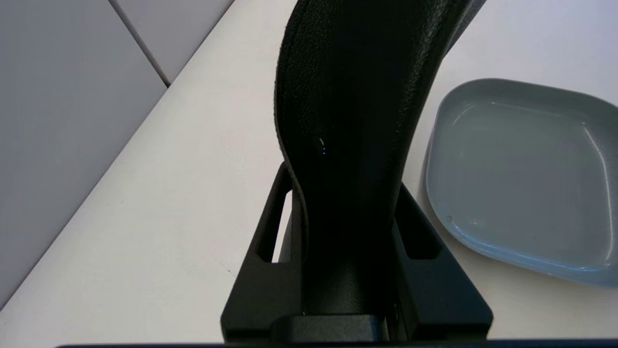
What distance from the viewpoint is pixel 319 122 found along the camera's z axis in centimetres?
7.3

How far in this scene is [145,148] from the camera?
0.835 feet

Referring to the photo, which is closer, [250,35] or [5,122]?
[5,122]

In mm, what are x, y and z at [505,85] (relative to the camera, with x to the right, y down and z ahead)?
(149, -72, 239)

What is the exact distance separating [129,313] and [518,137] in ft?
0.974

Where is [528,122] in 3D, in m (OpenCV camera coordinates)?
(0.164, -0.043, 0.236)

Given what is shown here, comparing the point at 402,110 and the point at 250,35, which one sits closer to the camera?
the point at 402,110

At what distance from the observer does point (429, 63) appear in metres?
0.067

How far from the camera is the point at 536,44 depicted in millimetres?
273

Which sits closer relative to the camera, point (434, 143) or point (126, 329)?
point (126, 329)

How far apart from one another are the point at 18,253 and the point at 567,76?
0.428m

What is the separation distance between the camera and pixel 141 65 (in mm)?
245

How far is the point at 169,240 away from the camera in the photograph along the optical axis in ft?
0.714

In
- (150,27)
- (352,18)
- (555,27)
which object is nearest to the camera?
(352,18)

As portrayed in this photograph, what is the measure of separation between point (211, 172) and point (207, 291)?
0.088 metres

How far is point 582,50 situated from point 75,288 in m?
0.437

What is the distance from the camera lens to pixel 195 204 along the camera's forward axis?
0.750 feet

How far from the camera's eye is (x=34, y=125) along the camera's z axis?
18.6 centimetres

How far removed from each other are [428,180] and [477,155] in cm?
4.6

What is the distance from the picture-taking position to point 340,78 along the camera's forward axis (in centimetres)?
7.0

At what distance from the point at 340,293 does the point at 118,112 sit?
0.771 feet

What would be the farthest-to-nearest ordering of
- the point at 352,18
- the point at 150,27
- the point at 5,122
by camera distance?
the point at 150,27, the point at 5,122, the point at 352,18

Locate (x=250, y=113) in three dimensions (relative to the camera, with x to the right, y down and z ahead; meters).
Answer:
(-0.053, -0.055, 0.263)
